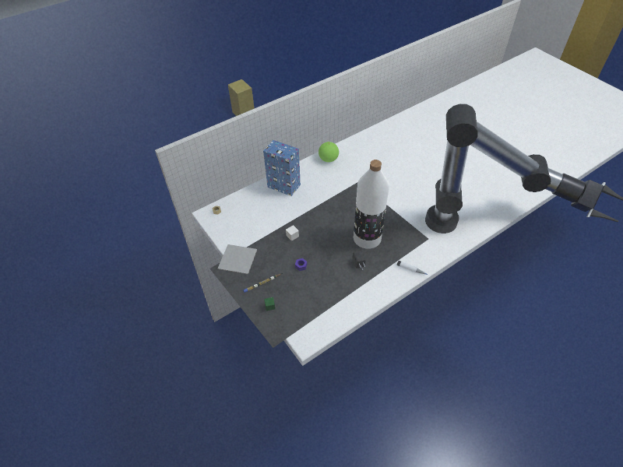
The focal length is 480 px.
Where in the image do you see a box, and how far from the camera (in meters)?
[282,167], 1.556 meters

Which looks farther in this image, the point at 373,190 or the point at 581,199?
the point at 581,199

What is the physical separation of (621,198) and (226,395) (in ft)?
5.572

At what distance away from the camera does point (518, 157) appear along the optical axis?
135.6cm

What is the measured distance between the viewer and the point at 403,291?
138.8cm

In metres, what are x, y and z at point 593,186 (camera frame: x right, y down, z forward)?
(0.816, -0.137, 1.398)

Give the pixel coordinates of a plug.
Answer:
[359, 259]

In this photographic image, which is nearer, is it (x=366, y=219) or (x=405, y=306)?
(x=366, y=219)

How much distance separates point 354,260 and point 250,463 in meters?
1.080

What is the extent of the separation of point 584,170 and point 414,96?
800 millimetres

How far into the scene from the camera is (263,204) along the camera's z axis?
161.8 centimetres

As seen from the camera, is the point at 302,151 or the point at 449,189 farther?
the point at 302,151

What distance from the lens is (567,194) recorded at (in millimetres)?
1411

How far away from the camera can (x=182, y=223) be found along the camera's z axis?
1.825 meters

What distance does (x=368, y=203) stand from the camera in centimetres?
133.8

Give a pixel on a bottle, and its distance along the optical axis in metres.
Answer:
[371,206], 1.345 metres

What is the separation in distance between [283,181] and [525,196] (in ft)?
2.667

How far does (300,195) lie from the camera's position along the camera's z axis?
5.385 feet

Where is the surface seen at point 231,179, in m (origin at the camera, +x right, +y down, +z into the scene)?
(-0.303, -0.205, 1.829)

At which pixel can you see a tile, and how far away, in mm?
[237,259], 1465 mm

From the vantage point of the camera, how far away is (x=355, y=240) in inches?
58.97
